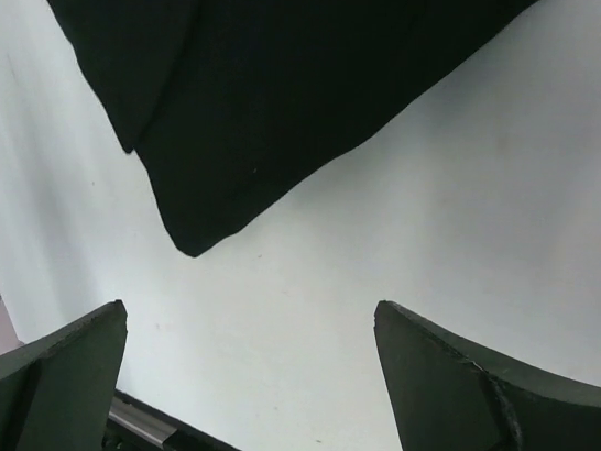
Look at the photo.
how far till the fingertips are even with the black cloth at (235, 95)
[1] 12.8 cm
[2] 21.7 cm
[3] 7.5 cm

[1] 12.8 cm

